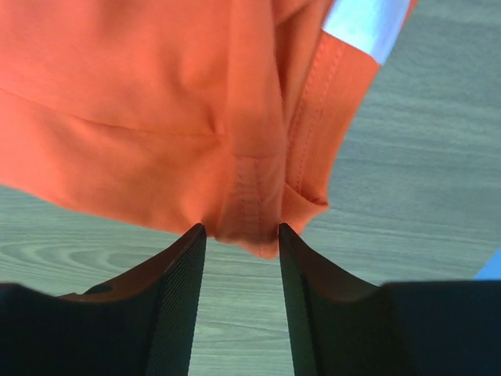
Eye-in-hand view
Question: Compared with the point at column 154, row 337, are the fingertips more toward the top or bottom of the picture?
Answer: Top.

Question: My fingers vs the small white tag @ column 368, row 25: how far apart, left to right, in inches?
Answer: Right 1.8 in.

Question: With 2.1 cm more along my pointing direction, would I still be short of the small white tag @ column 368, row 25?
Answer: Yep.

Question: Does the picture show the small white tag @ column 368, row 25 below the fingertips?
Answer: Nope.

